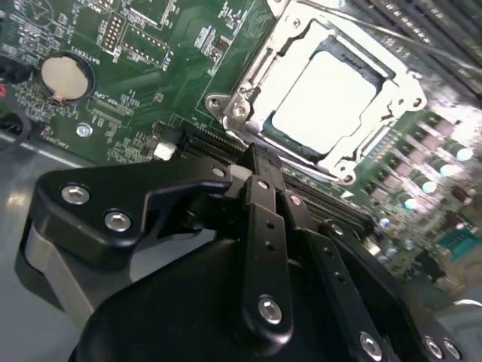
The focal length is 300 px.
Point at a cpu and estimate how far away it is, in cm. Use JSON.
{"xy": [324, 93], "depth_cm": 14.9}
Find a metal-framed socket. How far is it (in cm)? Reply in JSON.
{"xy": [256, 84], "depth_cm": 14.6}
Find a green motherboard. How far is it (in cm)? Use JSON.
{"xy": [151, 68], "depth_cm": 14.4}
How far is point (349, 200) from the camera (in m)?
0.197
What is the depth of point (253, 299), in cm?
6.5
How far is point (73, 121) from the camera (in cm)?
15.5
